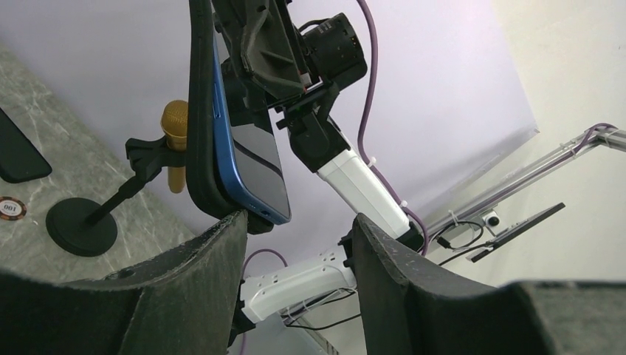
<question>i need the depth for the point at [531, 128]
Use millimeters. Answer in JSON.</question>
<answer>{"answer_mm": 848}</answer>
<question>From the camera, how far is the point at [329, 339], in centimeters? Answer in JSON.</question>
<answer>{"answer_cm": 109.1}</answer>
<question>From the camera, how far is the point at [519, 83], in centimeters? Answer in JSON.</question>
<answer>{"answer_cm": 78.8}</answer>
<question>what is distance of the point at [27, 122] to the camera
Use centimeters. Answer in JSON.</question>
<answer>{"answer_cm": 56.8}</answer>
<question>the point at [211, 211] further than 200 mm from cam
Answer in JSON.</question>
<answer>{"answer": false}</answer>
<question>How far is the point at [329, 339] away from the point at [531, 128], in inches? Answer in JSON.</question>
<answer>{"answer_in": 35.4}</answer>
